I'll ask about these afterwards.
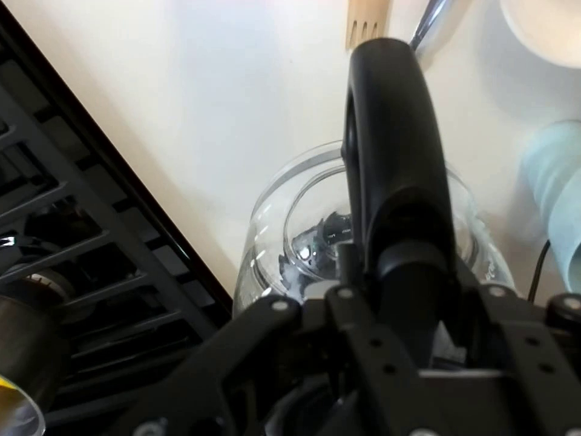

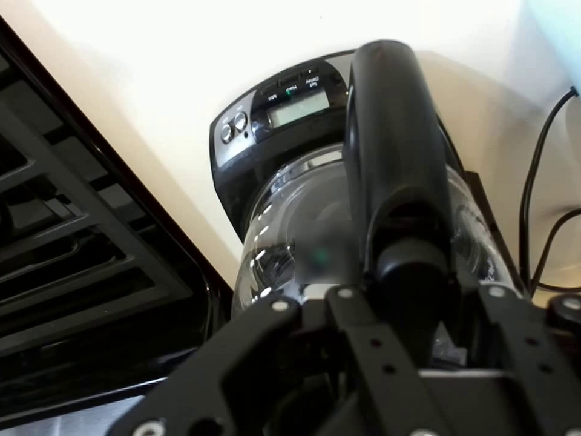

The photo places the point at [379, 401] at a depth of 7.6 cm.
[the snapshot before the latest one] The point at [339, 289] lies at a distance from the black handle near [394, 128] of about 5.7 cm.
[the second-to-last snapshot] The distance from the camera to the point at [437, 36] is 29.4 cm.
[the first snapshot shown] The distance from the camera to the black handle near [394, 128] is 14.5 cm.
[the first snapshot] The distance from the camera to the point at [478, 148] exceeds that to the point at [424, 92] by 18.0 cm.
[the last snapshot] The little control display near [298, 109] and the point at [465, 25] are 11.5 cm apart.
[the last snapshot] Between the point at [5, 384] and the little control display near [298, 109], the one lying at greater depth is the point at [5, 384].
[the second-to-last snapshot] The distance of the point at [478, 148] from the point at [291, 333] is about 27.9 cm.
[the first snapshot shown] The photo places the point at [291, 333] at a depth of 11.4 cm.
